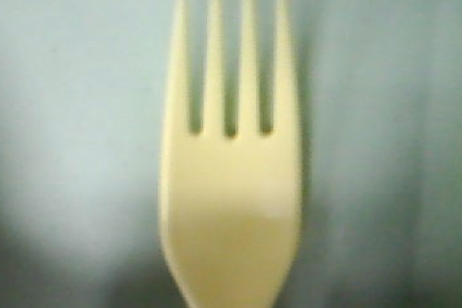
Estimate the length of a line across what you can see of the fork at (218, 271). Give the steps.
Actual size ≈ 2.1 cm
Endpoints: (171, 271), (287, 271)
Size in the image = 287 − 171 = 116 px
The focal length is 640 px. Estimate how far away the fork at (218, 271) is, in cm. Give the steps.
Depth = focal length × actual size ÷ size in the image = 640 × 2.1 ÷ 116 = 11.6 cm
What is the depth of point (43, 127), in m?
0.118
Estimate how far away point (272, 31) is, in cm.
11.1
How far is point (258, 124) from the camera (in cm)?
11.1
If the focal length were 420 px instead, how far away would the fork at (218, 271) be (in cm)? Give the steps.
Depth = focal length × actual size ÷ size in the image = 420 × 2.1 ÷ 116 = 7.6 cm
